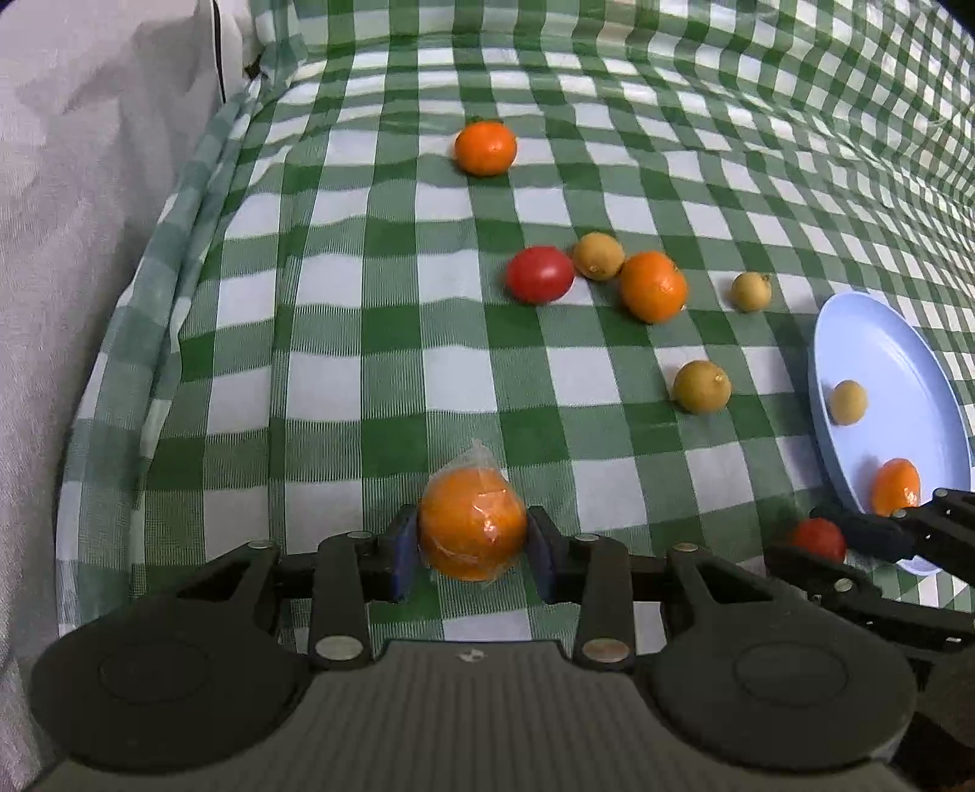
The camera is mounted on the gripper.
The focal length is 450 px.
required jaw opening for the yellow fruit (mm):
28
